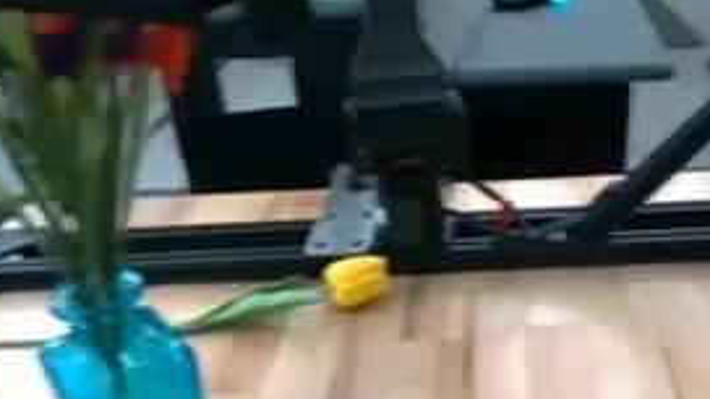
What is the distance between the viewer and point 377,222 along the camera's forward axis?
0.716 metres

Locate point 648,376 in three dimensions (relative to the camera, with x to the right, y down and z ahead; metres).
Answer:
(0.191, 0.114, 0.521)

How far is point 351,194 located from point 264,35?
1.564ft

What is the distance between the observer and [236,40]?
32.0 centimetres

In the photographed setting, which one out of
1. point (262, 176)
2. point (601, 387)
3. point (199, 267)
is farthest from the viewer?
point (262, 176)

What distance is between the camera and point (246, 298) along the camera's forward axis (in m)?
0.646

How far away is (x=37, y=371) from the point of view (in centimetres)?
61.8

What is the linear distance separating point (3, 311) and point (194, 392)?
0.310m

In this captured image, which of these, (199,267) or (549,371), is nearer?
(549,371)

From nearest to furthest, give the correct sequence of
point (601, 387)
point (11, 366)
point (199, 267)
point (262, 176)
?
1. point (601, 387)
2. point (11, 366)
3. point (199, 267)
4. point (262, 176)

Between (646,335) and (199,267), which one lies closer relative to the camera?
(646,335)

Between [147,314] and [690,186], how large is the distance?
526 mm

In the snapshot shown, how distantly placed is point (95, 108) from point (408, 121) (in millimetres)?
269

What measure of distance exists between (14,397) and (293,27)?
15.92 inches

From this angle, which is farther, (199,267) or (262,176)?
(262,176)

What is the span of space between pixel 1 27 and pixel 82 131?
0.058m

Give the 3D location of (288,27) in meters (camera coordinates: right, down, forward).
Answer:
(-0.022, -0.058, 0.307)

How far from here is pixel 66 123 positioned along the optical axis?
40.5cm

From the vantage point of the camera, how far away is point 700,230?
65.4 centimetres

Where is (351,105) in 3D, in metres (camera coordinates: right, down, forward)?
(0.000, -0.067, 0.634)

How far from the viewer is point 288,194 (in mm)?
859

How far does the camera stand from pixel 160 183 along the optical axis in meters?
3.257

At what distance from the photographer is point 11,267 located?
0.743 metres
